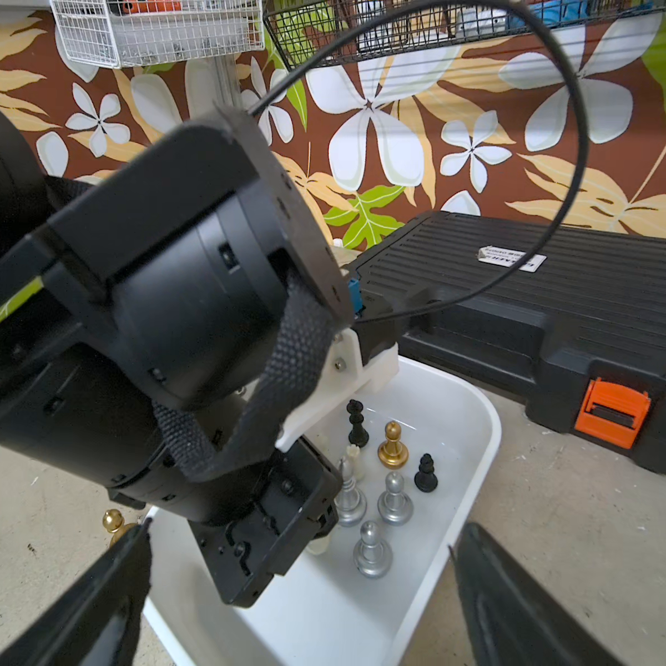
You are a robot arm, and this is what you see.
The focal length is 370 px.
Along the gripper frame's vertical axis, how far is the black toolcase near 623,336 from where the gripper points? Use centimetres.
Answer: Down: 4.7 centimetres.
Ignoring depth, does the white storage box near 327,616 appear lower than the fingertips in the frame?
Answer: Yes.
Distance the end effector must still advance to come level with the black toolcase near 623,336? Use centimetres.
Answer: About 20.2 centimetres.
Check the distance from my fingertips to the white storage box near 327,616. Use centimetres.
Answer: About 18.7 centimetres.
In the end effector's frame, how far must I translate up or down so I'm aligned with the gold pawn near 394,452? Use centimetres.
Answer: Down: 13.6 centimetres.
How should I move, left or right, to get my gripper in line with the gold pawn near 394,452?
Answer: Right.
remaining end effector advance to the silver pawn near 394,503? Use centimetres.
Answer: About 13.5 centimetres.
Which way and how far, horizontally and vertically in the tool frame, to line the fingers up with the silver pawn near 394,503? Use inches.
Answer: Right: 2.7 inches; down: 5.7 inches.
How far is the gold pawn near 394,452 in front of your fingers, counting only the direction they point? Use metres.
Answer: About 0.176 metres.
